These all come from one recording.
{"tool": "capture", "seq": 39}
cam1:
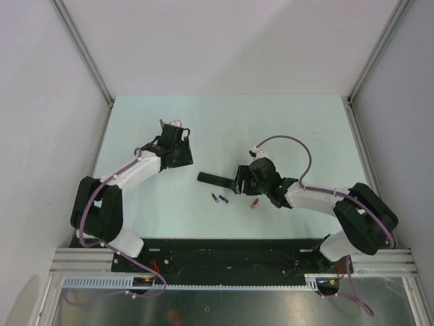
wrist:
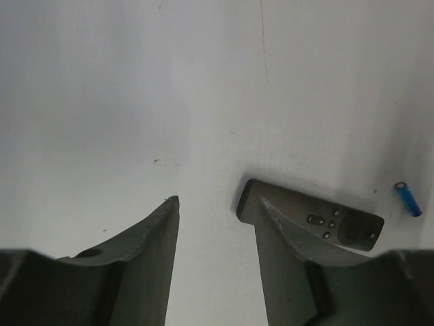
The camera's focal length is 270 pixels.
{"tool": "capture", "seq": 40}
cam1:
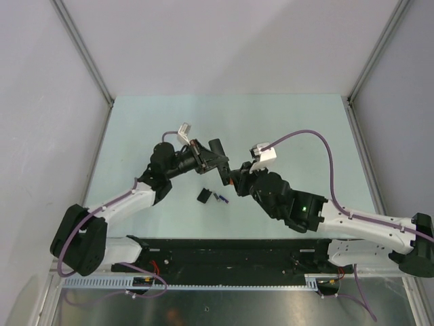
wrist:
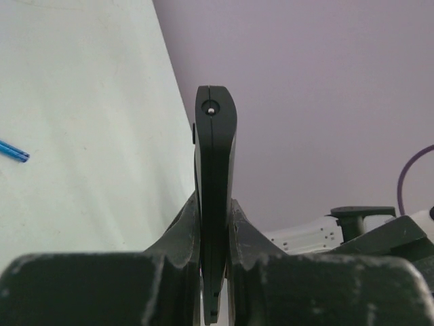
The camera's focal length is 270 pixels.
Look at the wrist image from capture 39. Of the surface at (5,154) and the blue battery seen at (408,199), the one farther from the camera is the blue battery seen at (408,199).
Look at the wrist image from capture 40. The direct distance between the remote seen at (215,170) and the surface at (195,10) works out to 72.2 cm.
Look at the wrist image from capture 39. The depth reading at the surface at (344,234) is 24.9 cm.
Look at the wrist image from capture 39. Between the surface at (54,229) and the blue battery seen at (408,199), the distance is 32.6 cm.
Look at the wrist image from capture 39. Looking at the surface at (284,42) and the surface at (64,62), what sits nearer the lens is the surface at (64,62).
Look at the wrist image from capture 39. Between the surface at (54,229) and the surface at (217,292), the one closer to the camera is the surface at (54,229).
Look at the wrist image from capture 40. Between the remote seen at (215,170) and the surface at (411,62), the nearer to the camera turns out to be the remote seen at (215,170).
